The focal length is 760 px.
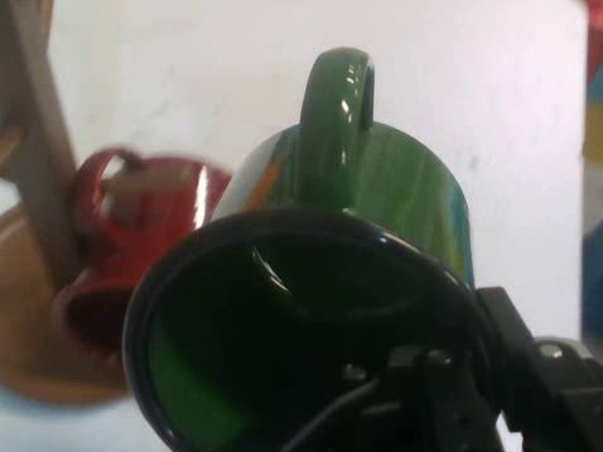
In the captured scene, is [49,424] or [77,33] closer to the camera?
[49,424]

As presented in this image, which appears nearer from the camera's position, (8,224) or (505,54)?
(8,224)

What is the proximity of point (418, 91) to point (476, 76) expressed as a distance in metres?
0.053

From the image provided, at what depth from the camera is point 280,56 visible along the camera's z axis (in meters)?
0.595

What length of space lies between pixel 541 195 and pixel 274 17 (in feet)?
0.832

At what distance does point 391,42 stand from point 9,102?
0.399 metres

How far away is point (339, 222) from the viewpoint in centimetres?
14.9

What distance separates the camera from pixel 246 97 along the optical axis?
575mm

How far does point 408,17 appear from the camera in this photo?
62.9 cm

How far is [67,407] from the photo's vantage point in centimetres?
44.3

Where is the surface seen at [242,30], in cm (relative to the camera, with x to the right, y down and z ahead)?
(-4.6, -15.5, 60.5)

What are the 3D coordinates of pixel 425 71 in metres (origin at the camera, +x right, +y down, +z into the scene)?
(0.099, -0.123, 0.600)

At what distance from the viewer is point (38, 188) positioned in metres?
0.312

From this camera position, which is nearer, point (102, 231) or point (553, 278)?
point (102, 231)

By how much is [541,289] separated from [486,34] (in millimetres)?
233

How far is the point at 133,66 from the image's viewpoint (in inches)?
22.69

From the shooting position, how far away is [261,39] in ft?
1.975
